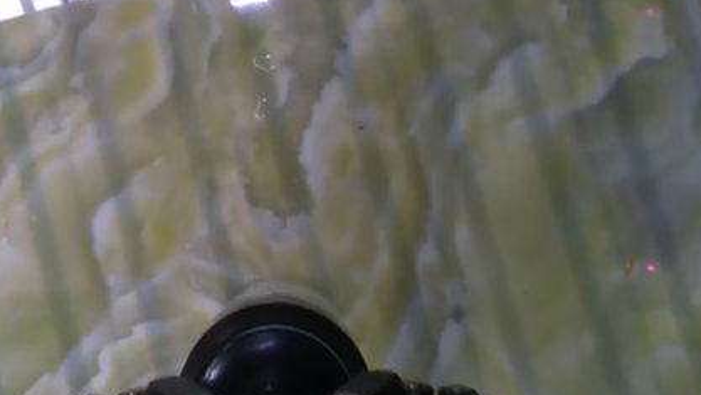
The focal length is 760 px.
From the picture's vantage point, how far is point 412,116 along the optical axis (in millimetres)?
364

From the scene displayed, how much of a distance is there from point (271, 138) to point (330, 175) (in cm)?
3.3

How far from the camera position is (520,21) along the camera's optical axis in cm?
37.0

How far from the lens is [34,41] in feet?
1.152

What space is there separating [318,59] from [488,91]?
0.270 ft

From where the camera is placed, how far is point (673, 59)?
375mm

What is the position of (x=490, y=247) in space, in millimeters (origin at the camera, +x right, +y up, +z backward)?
(65, -24, -365)

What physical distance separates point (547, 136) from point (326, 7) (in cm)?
12.2

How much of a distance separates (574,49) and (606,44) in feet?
0.050

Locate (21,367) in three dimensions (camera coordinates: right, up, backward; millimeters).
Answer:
(-153, -79, -345)

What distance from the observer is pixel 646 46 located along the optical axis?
0.375 metres

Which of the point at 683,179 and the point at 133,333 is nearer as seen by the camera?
the point at 133,333

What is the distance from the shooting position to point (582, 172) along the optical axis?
37.0 cm

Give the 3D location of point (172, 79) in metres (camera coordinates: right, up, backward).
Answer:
(-0.085, 0.056, -0.356)

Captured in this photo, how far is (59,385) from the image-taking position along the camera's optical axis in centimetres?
34.6

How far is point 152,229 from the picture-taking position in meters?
0.352

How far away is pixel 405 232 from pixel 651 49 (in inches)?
5.76

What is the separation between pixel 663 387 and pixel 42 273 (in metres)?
0.293

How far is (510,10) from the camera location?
0.370 metres

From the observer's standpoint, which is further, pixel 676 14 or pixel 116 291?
pixel 676 14
